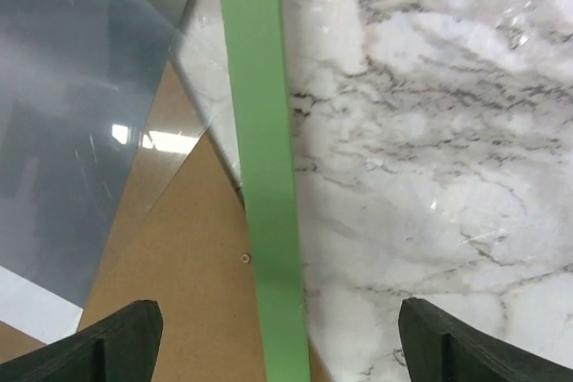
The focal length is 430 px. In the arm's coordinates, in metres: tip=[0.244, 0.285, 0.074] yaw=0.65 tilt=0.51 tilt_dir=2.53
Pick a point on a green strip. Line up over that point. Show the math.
Green strip: pixel (254, 35)
Spot straight below the gripper: (296, 267)
Offset right in the image ~ -0.014 m
Offset up in the image ~ 0.089 m
Image right, in the arm's axes = (cos(yaw), sin(yaw)) = (cos(0.65), sin(0.65)) = (0.796, 0.605)
Image up, in the arm's axes = (-sin(yaw), cos(yaw)) = (-0.605, 0.796)
Move = offset right * image right + offset up * image up = -0.014 * (0.796, 0.605) + 0.089 * (-0.605, 0.796) = (-0.065, 0.062) m
Goal = tip + move = (0.244, 0.285) + (-0.065, 0.062) = (0.179, 0.347) m
Length of the move = sqrt((-0.065)**2 + 0.062**2) = 0.090 m
Lined up to begin with (within 0.02 m)? 0.090 >= 0.02, so no
